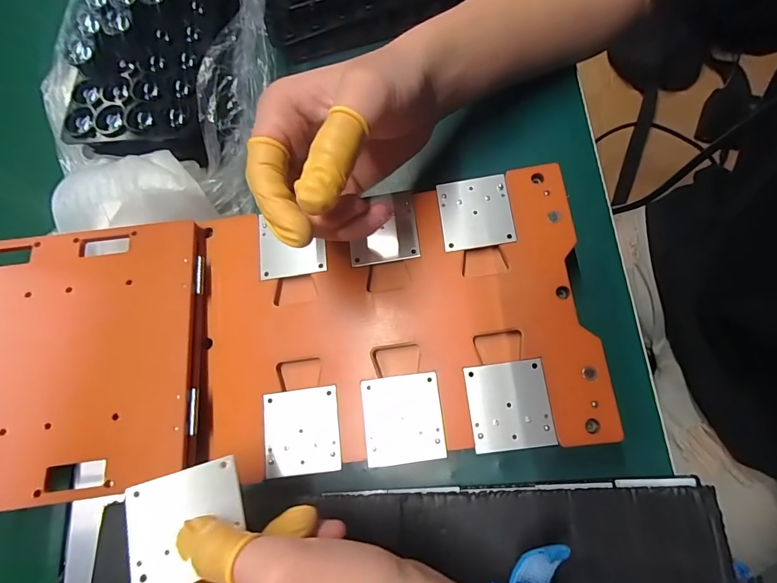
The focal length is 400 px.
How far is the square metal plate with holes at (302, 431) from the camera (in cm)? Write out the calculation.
Opposite edges: (301, 389), (301, 475)
Actual size ≈ 5.0 cm
Size in the image = 475 - 389 = 86 px
Depth = focal length * actual size / size in the image = 400 * 5.0 / 86 = 23.3 cm
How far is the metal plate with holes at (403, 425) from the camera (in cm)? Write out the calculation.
Opposite edges: (397, 375), (408, 464)
Actual size ≈ 5.1 cm
Size in the image = sqrt((408 - 397)^2 + (464 - 375)^2) = 90 px
Depth = focal length * actual size / size in the image = 400 * 5.1 / 90 = 22.7 cm
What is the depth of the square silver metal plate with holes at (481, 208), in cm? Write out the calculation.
Opposite edges: (440, 220), (511, 207)
Actual size ≈ 4.5 cm
Size in the image = sqrt((511 - 440)^2 + (220 - 207)^2) = 72 px
Depth = focal length * actual size / size in the image = 400 * 4.5 / 72 = 25.0 cm
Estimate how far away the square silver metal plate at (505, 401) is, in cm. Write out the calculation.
Opposite edges: (504, 362), (517, 450)
Actual size ≈ 4.9 cm
Size in the image = sqrt((517 - 504)^2 + (450 - 362)^2) = 89 px
Depth = focal length * actual size / size in the image = 400 * 4.9 / 89 = 22.0 cm
